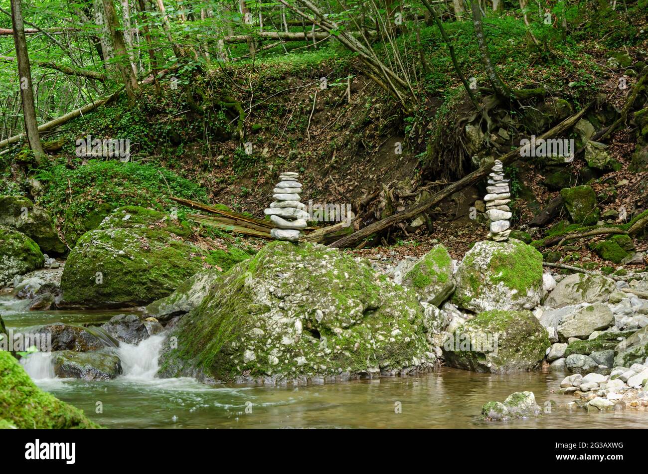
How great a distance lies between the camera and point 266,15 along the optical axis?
87.7 ft

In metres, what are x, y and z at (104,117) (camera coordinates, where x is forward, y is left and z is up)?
(19.72, 8.00, 4.35)

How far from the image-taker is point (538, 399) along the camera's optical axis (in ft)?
18.0

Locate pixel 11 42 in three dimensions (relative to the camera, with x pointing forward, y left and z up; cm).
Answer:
(2273, 1315, 821)

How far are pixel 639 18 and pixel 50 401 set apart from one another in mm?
18639

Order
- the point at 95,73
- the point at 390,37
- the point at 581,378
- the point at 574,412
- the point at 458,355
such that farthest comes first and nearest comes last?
the point at 95,73
the point at 390,37
the point at 458,355
the point at 581,378
the point at 574,412

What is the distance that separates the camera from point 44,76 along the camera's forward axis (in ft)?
64.8

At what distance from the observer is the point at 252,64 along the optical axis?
21125mm

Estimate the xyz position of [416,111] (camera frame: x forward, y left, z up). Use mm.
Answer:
(15906, -2739, 3701)

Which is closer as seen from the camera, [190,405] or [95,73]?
[190,405]

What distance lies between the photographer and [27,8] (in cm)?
1939

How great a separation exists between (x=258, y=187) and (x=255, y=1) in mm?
6054

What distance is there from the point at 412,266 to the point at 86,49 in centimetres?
2094

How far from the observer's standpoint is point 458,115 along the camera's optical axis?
1459 cm

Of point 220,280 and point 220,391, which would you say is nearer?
point 220,391

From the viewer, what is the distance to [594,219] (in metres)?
11.5

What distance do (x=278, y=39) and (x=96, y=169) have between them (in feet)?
38.4

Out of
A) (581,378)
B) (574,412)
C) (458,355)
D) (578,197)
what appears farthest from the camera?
(578,197)

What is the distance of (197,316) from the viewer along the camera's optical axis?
301 inches

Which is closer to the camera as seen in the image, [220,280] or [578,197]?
[220,280]

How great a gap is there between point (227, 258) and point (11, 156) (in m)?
10.7

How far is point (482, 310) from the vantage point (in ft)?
27.5

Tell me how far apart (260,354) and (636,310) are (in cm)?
541
